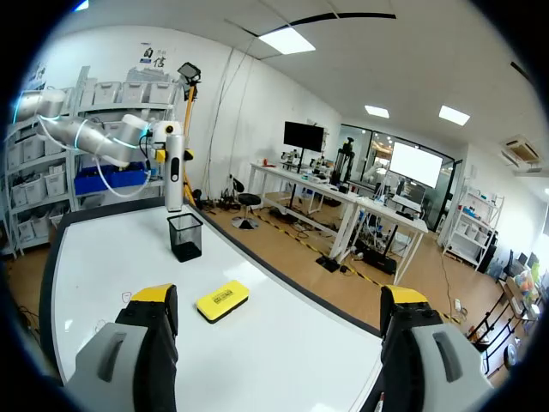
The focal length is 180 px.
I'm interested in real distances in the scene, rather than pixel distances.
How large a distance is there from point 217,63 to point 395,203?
3.077 meters

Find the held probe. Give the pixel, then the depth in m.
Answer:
(173, 172), 0.363 m

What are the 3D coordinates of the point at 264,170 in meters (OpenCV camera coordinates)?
(-0.195, -0.538, 2.400)

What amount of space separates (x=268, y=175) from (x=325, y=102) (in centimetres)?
276.7

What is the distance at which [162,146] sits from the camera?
0.395m

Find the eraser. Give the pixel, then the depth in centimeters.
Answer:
[221,300], 30.1 centimeters

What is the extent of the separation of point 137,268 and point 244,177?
2.965 metres

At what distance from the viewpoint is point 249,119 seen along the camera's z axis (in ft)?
9.128

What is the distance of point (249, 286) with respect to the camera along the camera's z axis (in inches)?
15.27

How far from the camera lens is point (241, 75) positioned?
2.287 m

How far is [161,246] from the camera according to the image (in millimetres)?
434

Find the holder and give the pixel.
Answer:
(184, 238)

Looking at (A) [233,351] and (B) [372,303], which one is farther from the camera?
(B) [372,303]

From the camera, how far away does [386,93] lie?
244.7 centimetres

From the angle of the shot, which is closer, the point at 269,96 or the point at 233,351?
the point at 233,351

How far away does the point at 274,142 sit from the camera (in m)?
3.431

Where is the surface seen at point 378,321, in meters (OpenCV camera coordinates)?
(0.837, 0.934, 1.138)

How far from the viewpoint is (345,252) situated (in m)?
2.030

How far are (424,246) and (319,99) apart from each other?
14.073 feet

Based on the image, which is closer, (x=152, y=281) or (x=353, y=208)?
(x=152, y=281)
